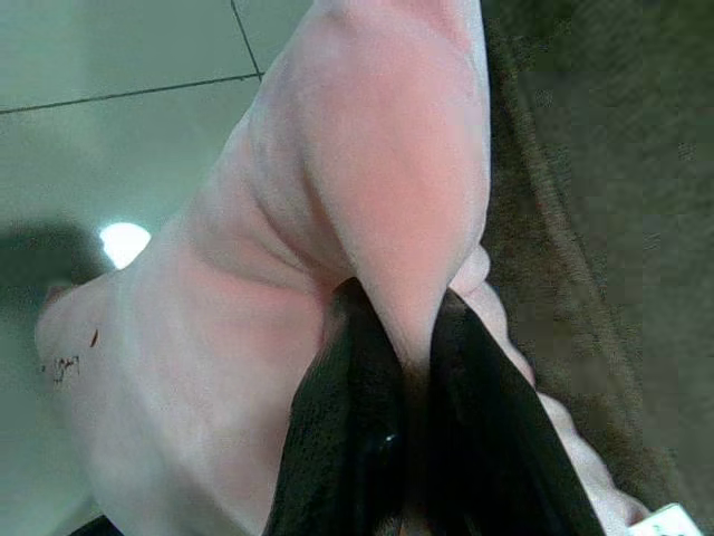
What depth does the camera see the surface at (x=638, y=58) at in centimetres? 12.5
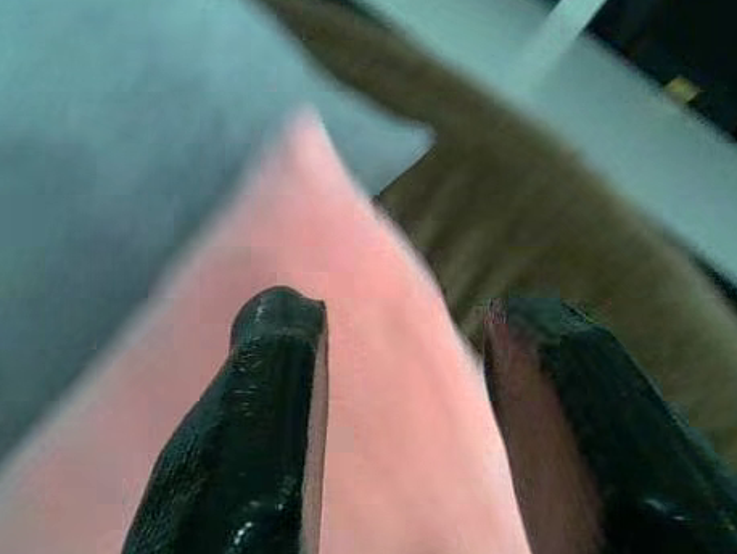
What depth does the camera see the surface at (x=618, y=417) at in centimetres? 6.6
